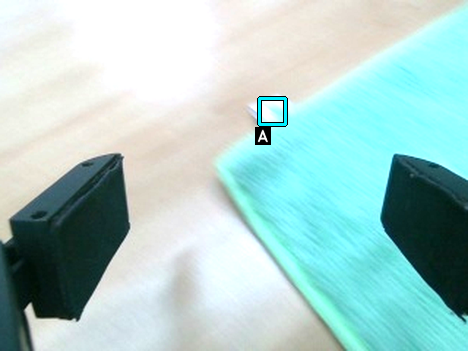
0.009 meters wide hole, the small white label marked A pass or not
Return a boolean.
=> False
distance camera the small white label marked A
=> 0.176 meters.
